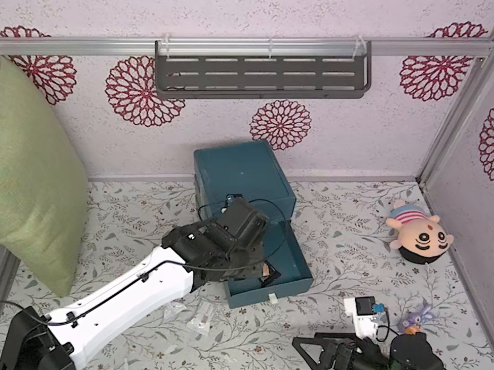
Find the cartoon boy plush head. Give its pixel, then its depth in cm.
(422, 239), 99.7 cm
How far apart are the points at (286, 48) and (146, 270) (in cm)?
67.1
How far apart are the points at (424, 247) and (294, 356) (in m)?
0.41
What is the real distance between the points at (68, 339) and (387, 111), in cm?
101.8
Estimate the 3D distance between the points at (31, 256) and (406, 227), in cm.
90.1
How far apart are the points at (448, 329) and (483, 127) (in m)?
0.51
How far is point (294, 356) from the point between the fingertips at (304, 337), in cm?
15.5
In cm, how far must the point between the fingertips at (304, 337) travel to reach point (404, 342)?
19.6
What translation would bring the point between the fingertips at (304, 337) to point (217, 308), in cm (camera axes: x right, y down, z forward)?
-15.9, -1.2, 19.3
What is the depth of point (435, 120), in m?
1.15
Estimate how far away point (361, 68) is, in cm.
95.0
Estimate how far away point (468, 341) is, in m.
0.92
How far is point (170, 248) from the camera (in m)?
0.55
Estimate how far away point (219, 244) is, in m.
0.60
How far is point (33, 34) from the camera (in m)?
0.94
